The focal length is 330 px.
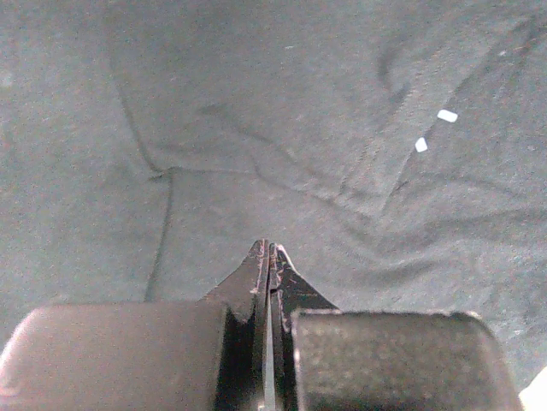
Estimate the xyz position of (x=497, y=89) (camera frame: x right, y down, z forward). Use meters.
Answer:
(0.103, -0.055, 0.152)

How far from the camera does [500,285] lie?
18.8 centimetres

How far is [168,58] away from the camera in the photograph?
0.502ft

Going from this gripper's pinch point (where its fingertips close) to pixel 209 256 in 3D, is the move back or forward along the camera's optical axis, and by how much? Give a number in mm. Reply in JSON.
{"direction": "forward", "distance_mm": 41}

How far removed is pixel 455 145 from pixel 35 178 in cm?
21.7

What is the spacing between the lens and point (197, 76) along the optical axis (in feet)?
0.51

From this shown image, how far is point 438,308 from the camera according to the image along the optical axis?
198 millimetres

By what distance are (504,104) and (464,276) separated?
0.09m

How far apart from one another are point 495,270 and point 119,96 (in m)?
0.22

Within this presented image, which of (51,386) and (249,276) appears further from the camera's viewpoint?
(249,276)

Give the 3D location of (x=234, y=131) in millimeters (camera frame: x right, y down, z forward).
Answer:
(-20, -38, 164)

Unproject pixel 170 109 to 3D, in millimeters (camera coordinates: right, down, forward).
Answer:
(-51, -48, 161)

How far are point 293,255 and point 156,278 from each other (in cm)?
8.2

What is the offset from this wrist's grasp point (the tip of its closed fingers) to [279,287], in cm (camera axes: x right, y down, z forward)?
(0.3, 0.3, -5.5)

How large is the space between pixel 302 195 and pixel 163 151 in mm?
74

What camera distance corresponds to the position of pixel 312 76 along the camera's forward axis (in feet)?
0.51

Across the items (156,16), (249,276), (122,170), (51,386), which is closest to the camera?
(51,386)

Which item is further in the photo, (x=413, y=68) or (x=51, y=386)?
(x=413, y=68)

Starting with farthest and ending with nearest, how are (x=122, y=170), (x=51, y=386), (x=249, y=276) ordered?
(x=122, y=170)
(x=249, y=276)
(x=51, y=386)

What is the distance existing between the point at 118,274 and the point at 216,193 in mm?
80

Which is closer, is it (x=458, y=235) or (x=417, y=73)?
(x=417, y=73)

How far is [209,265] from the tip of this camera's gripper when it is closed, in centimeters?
5.7

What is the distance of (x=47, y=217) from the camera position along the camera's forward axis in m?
0.18

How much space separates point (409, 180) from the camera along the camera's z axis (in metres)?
0.17

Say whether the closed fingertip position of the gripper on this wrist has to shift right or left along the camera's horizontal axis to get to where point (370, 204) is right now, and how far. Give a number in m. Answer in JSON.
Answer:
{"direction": "right", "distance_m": 0.052}

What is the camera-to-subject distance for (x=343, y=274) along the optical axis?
0.630ft

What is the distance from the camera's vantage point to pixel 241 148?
167mm
